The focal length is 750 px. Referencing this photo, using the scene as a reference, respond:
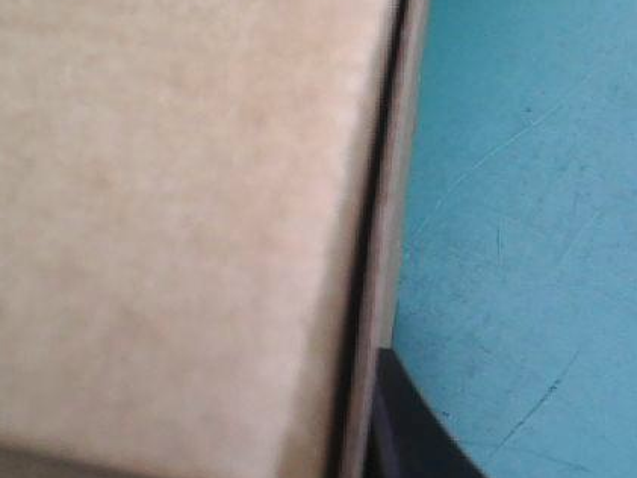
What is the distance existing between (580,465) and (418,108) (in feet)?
0.47

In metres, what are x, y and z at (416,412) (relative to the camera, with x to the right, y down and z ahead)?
(0.013, 0.023, 0.100)

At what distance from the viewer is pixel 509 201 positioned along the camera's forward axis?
279 mm

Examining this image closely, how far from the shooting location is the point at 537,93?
11.55 inches

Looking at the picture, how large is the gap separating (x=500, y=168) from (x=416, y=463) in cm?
21.3

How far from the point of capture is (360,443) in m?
0.10

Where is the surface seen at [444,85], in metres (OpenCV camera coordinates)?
(0.051, -0.062, 0.299)

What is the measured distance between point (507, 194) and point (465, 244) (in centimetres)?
2.6

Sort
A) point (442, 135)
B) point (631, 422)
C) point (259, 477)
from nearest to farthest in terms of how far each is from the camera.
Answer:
point (259, 477) → point (631, 422) → point (442, 135)

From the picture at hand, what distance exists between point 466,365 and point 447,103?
0.10 m

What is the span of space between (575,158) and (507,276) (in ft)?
0.18

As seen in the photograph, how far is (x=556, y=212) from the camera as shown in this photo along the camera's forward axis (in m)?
0.28

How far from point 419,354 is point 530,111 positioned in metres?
0.11

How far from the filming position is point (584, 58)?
0.972 ft

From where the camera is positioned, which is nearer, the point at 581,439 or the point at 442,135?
the point at 581,439

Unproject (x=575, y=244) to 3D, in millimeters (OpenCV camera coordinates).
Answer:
(93, 2, 270)

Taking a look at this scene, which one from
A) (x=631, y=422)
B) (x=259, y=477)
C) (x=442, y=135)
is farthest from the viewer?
(x=442, y=135)

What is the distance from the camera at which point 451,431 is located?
0.829ft

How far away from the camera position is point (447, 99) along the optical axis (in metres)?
0.30

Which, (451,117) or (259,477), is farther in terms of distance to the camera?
(451,117)

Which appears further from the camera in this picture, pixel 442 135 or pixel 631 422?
pixel 442 135

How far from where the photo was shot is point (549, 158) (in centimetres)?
28.3

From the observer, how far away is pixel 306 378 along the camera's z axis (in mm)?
100
